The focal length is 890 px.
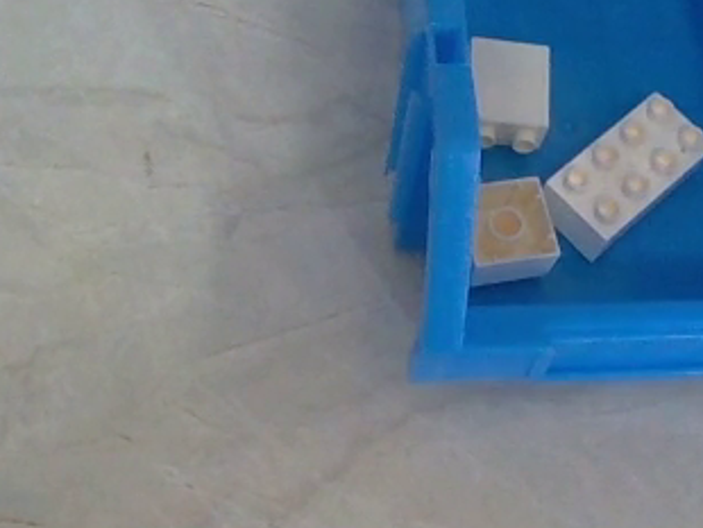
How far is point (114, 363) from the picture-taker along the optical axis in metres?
0.314

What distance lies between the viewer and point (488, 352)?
0.272 meters

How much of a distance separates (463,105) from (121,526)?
0.573ft

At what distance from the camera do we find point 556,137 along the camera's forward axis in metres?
0.362

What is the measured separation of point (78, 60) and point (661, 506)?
0.281 meters

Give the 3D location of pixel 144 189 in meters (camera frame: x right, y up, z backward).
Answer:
(-0.078, 0.028, -0.344)

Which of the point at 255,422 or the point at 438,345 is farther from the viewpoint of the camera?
the point at 255,422

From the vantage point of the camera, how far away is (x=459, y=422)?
12.28 inches

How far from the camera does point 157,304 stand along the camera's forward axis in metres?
0.324

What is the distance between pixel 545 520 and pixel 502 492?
1.7 centimetres

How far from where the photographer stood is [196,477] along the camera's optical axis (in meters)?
0.299

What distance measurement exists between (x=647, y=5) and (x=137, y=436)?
0.279 metres

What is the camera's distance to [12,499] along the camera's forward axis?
11.49 inches

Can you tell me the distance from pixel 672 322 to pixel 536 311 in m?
0.043

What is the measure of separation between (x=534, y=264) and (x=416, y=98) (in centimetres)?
9.8

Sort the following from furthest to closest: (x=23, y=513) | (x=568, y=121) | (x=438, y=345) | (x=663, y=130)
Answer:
(x=568, y=121) → (x=663, y=130) → (x=23, y=513) → (x=438, y=345)

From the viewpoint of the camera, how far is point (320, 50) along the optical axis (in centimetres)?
37.6

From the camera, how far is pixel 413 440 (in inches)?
12.13

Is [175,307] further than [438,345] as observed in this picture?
Yes

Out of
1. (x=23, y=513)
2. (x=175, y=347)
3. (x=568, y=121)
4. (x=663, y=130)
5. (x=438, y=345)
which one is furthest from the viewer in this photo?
(x=568, y=121)

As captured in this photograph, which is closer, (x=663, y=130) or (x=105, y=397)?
(x=105, y=397)

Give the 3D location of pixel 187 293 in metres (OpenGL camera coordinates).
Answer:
(-0.060, -0.011, -0.327)

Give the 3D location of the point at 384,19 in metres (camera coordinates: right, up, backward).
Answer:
(0.014, 0.101, -0.385)
